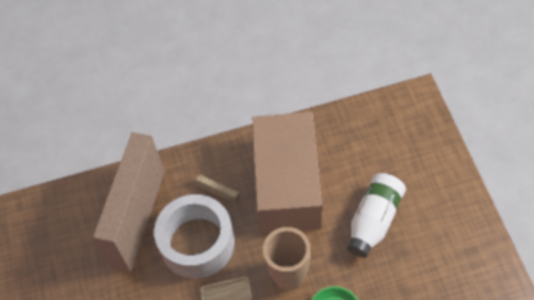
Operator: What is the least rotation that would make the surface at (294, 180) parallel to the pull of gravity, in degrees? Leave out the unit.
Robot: 90
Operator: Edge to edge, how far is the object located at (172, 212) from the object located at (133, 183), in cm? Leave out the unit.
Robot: 2.7
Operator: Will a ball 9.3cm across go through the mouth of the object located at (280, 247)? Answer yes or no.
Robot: No.
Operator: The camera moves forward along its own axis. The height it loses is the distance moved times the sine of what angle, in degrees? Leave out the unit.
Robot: 60
